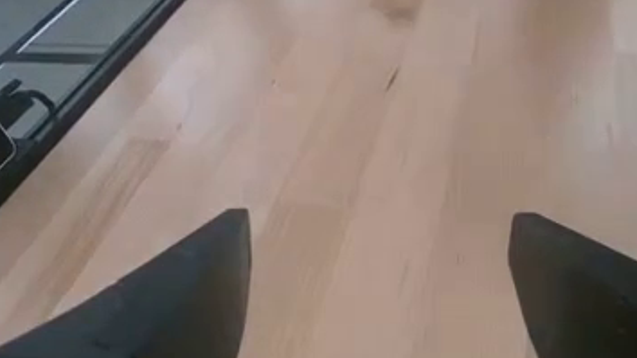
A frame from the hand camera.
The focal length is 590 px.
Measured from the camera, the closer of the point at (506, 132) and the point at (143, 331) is the point at (143, 331).
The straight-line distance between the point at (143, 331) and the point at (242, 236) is 0.03m.
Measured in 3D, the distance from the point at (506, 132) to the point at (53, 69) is 2.28m.
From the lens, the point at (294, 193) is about 0.35m away.
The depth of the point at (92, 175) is 0.39m.
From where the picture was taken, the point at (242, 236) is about 0.10m away.
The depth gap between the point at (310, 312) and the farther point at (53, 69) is 2.00m.
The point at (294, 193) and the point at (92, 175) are 0.14m apart.
